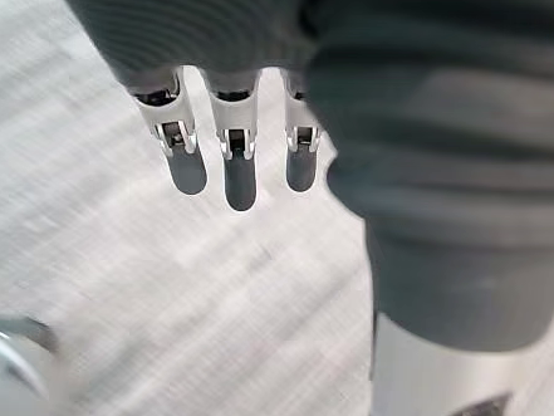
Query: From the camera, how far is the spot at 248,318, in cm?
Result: Close to 52.2 centimeters.
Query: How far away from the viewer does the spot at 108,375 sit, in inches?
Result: Estimated at 17.4 inches.
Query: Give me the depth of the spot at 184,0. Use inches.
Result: 2.7 inches.
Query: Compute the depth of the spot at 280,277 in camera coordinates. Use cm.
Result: Somewhere near 55.6 centimeters.
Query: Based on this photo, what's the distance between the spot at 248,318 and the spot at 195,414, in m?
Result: I'd say 0.142 meters.
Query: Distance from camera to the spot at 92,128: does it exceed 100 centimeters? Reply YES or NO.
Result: NO.
